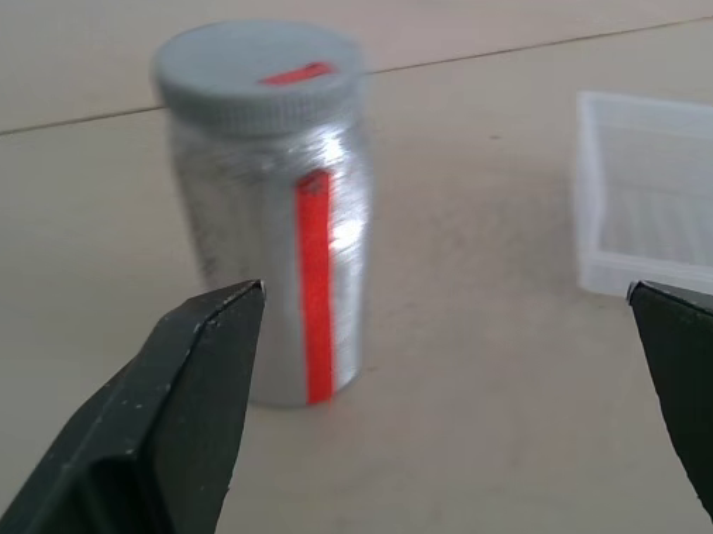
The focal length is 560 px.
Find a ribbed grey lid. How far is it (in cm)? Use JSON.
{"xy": [237, 78], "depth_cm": 12.2}
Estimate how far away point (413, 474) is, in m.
0.17
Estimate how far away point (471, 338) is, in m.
0.21
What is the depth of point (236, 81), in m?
0.12
